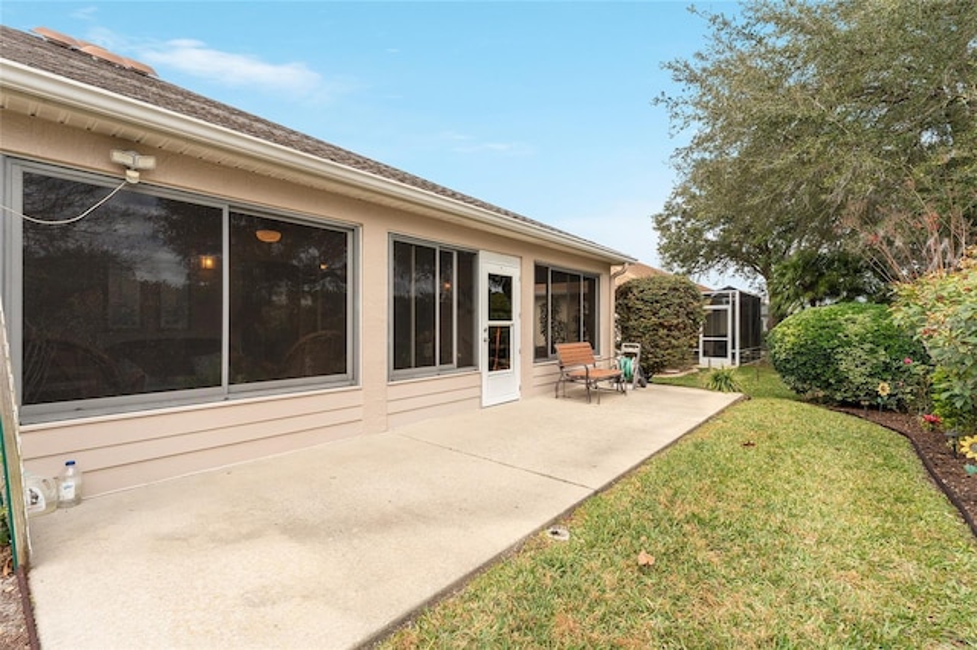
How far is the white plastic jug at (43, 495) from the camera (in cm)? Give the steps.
Edge pixels: (29, 472), (29, 515)
Actual size ≈ 29.4 cm
Size in pixels = 515 - 472 = 43 px
Focal length ≈ 460 px
Depth = focal length · actual size / size in pixels = 460 · 29.4 / 43 = 314.5 cm
